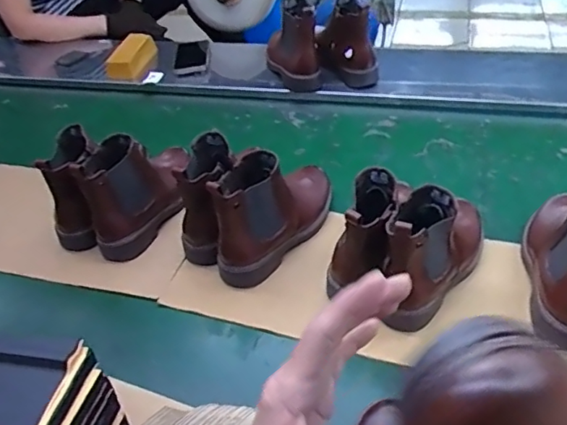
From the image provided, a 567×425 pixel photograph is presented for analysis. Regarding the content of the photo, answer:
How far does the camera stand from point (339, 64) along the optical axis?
111.7 centimetres

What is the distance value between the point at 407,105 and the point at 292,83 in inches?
9.53

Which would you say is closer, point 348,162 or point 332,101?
point 348,162

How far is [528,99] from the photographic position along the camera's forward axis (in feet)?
3.535

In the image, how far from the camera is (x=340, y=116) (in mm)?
1112

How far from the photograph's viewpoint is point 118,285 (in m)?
0.800

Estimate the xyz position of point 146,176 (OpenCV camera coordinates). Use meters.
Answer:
(-0.212, -0.055, 0.829)

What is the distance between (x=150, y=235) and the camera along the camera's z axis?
2.757ft

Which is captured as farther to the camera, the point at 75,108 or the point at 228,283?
the point at 75,108

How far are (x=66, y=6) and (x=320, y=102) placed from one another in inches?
38.07

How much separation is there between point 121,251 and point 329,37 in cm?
61.3

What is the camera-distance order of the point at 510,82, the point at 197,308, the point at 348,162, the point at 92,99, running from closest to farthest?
the point at 197,308
the point at 348,162
the point at 510,82
the point at 92,99

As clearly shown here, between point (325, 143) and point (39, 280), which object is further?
point (325, 143)

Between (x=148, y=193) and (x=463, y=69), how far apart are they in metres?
0.726

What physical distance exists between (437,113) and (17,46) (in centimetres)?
118.4

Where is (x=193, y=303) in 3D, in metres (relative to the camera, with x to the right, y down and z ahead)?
(-0.127, 0.129, 0.759)

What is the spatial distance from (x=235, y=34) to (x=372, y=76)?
2.242 ft

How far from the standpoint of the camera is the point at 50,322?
789 millimetres

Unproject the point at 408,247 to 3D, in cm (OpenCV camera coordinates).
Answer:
(14.3, 4.0, 62.1)

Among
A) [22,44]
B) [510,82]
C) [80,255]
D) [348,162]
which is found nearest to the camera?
[80,255]

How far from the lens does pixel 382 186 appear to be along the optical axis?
0.705m

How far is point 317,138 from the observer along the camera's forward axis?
1054 millimetres

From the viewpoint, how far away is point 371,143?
3.366 feet
